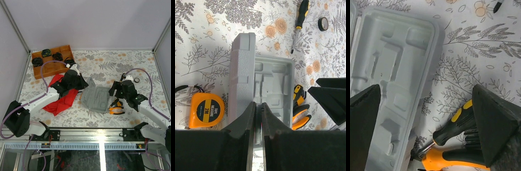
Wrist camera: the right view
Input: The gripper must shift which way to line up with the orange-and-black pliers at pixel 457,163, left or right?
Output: right
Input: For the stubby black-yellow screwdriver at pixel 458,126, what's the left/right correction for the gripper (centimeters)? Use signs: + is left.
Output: -3.4
